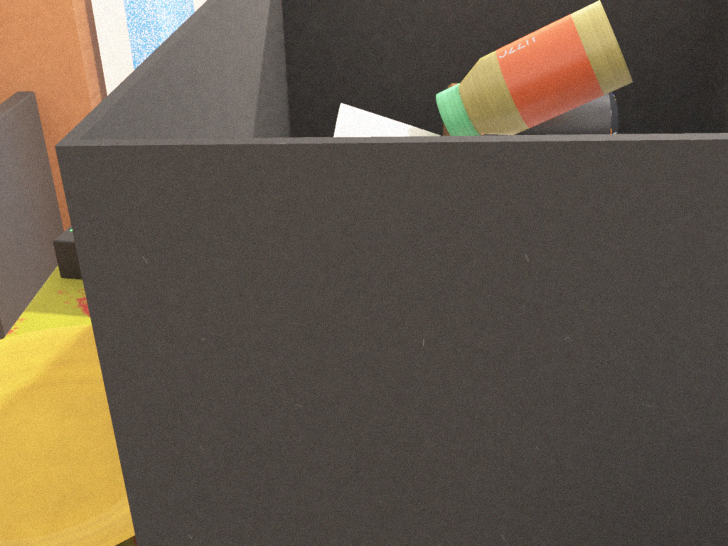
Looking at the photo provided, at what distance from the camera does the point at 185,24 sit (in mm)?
297

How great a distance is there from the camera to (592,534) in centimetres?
23.5

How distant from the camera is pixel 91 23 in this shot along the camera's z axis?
1888 millimetres

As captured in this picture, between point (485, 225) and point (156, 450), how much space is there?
0.109 meters

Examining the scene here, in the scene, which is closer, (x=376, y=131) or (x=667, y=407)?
(x=667, y=407)

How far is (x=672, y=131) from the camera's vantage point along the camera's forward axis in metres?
0.586

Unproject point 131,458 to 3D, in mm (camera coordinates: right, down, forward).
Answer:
(-64, 51, 226)

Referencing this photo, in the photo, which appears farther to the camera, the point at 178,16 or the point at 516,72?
the point at 178,16

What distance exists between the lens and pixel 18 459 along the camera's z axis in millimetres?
415

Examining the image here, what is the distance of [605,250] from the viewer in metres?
0.192

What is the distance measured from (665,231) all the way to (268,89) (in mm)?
335

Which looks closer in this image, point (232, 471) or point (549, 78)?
point (232, 471)

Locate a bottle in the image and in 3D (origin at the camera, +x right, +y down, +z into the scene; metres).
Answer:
(537, 77), at (0.086, -0.097, 0.409)

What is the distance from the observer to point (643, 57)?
562mm

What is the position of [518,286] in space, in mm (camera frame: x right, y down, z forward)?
(37, 3, 197)

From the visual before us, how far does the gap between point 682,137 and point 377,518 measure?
0.430ft

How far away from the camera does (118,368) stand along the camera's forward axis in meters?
0.212
